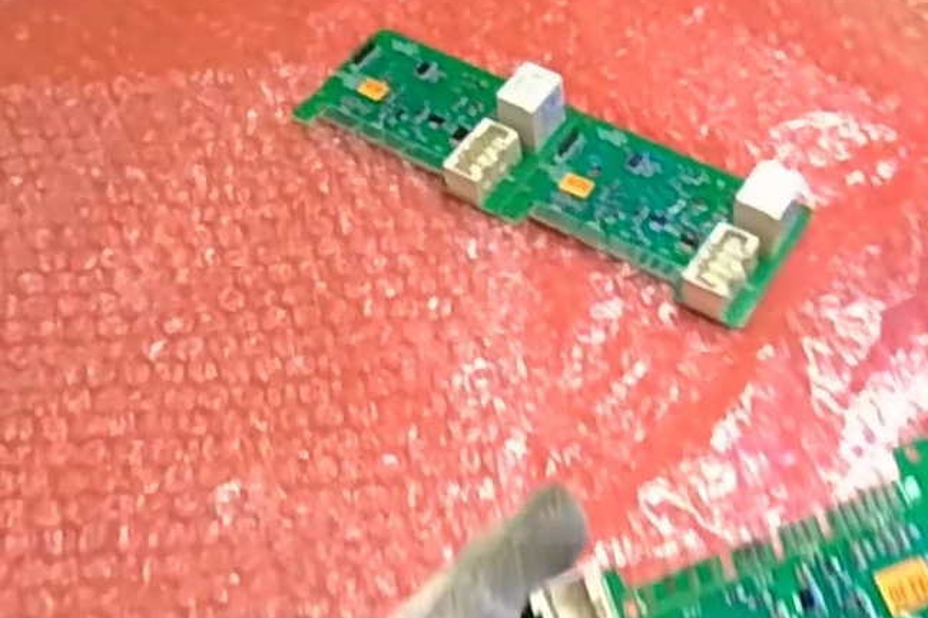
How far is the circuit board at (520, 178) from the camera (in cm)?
42.3
